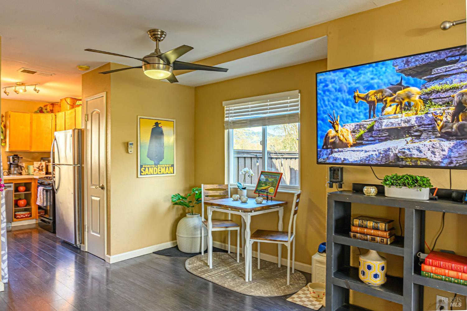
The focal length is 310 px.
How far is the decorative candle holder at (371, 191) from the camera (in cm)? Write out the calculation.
Opposite edges: (362, 191), (377, 191)
Actual size ≈ 10.6 cm
Size in the image = 377 - 362 = 15 px
Depth = focal length · actual size / size in the image = 310 · 10.6 / 15 = 219.1 cm
